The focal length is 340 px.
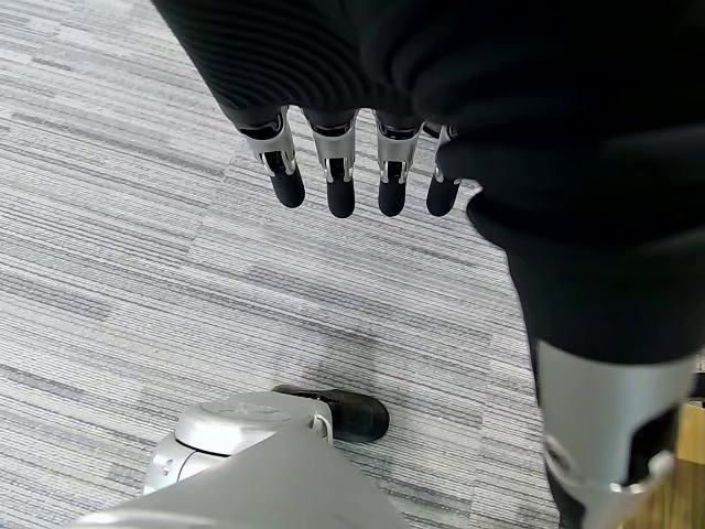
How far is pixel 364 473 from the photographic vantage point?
20.07 inches

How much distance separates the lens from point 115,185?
60.7 centimetres

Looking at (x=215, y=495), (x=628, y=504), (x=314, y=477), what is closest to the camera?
(x=628, y=504)

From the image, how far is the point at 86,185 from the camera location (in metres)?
0.60

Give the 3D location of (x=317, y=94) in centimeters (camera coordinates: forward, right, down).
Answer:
(8.3, -1.0, -4.6)

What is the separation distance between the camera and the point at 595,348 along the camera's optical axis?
0.06m

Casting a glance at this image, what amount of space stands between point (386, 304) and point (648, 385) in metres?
0.52

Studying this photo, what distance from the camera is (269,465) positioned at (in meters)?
0.20

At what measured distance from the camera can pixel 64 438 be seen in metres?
0.50

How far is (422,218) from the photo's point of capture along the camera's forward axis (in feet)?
2.09

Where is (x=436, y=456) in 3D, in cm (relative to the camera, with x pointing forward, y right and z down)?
(52.5, 11.6, 26.1)

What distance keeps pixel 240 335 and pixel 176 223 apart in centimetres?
23.0

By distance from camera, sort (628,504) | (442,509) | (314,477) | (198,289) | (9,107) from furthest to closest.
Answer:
(9,107) > (198,289) > (442,509) > (314,477) > (628,504)

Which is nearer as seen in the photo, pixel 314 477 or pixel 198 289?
pixel 314 477

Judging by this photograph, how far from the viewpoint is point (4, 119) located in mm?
624

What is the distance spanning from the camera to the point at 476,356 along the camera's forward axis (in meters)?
0.57

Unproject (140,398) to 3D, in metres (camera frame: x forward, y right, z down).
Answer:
(0.522, -0.330, 0.172)

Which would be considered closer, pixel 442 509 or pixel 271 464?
pixel 271 464

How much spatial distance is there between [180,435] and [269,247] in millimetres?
372

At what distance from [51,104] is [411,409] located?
85.1 centimetres

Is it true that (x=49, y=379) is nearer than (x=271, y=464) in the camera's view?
No

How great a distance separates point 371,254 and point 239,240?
231mm

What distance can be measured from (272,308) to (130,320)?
221 millimetres
